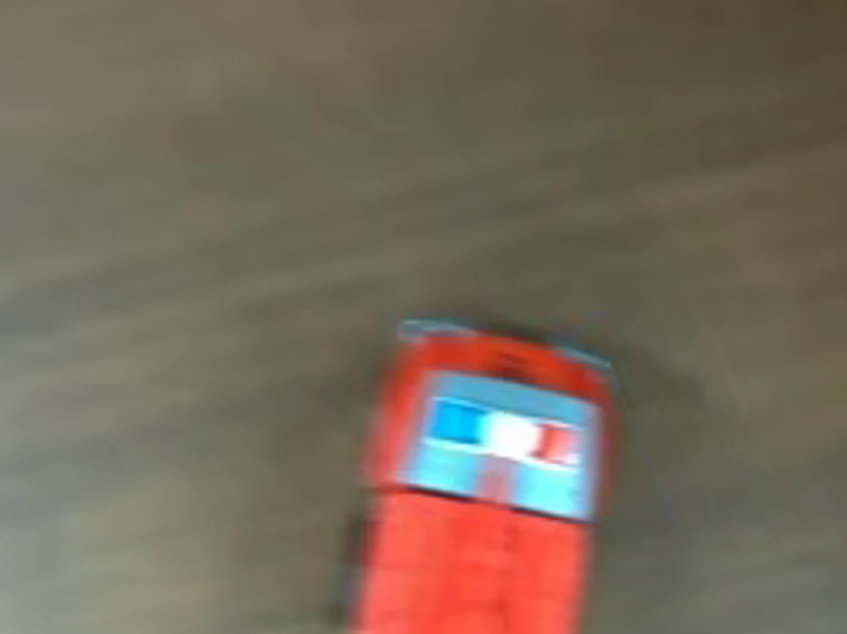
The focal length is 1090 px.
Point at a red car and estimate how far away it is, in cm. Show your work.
Pixel: (478, 525)
Edges: (371, 504), (588, 540)
Apparent size = sqrt((588 - 371)^2 + (540 - 504)^2) = 220 px
Real size ≈ 5.0 cm
Distance = focal length * real size / apparent size = 1090 * 5.0 / 220 = 24.8 cm
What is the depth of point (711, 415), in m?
0.318
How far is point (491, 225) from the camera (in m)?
0.320
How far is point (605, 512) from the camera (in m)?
0.315
